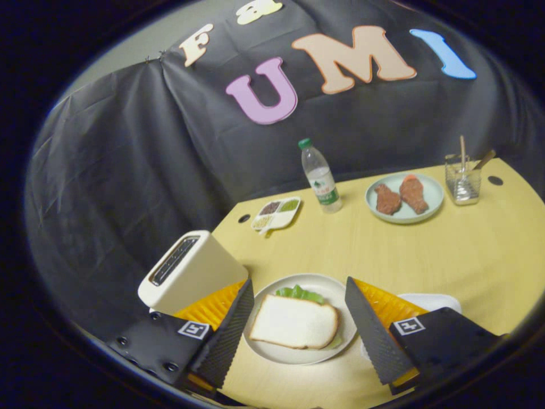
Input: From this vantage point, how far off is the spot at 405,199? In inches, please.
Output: 14.9 in
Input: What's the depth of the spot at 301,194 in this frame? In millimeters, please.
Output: 669 mm
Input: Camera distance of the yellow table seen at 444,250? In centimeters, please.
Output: 22.5 cm
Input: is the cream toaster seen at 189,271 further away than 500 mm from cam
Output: No
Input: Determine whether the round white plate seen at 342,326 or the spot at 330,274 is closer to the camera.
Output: The round white plate seen at 342,326
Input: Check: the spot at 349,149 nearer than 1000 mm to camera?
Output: Yes
